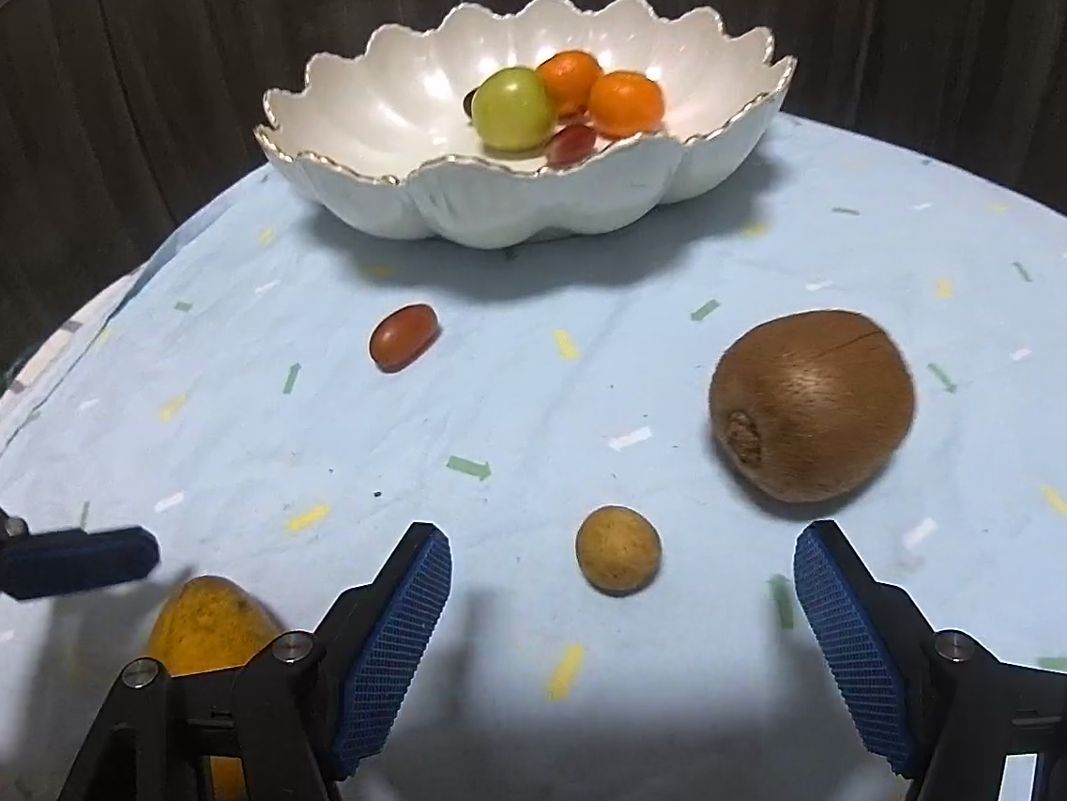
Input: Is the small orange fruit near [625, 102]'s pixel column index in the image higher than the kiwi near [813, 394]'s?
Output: no
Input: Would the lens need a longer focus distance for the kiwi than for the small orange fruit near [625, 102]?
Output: no
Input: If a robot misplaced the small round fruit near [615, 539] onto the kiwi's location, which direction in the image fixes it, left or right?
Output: left
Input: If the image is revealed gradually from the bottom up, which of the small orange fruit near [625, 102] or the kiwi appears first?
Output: the kiwi
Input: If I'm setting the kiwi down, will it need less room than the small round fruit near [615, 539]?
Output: no
